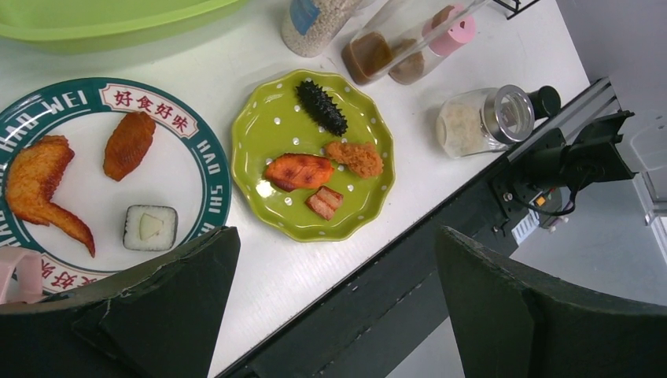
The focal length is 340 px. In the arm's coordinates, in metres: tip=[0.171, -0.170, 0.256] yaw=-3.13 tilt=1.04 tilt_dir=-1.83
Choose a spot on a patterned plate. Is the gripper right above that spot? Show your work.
Patterned plate: pixel (274, 129)
Going straight down, the gripper lands at: (243, 231)
Offset right in the picture ~ 0.027 m
Offset up in the picture ~ 0.112 m
Picture right, in the arm's axes = (cos(yaw), sin(yaw)) = (cos(-3.13), sin(-3.13)) = (-1.000, -0.012)
Picture up, in the arm's axes = (-sin(yaw), cos(yaw)) = (0.012, -1.000)
Move = offset right * picture right + offset up * picture up = 0.027 * (-1.000, -0.012) + 0.112 * (0.012, -1.000) = (-0.026, -0.112) m
New position = tip + move = (0.171, -0.170) + (-0.026, -0.112) = (0.145, -0.282) m
Length of the move = sqrt((-0.026)**2 + (-0.112)**2) = 0.115 m
Lined up (within 0.02 m)? 0.115 >= 0.02, so no
